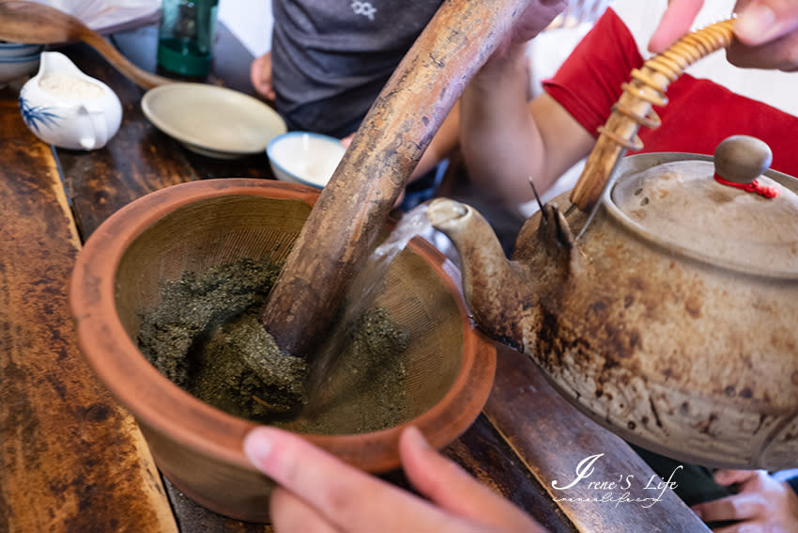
Q1. is the rattan teapot handle further away than 17 cm from cam
A1. yes

Q2. dist the rattan teapot handle at 641,107 to the white bowl at 211,118? Measure in centimetres.
A2. 50.4 cm

Q3. Which one is closer up, the ceramic teapot at 656,295 or the white bowl at 211,118?
A3. the ceramic teapot

Q4. Check the photo: how much farther is the spot at 315,157 than the spot at 616,279? Measure in centimetres.
A4. 34.8 cm

Q5. Work out how far the spot at 293,347 is from the camera's viewpoint. Measure in centimetres.
A5. 43.8 cm

Q6. Where along the depth axis is the spot at 506,125, counting from the camera? Measure in centimetres.
A6. 72.4 cm

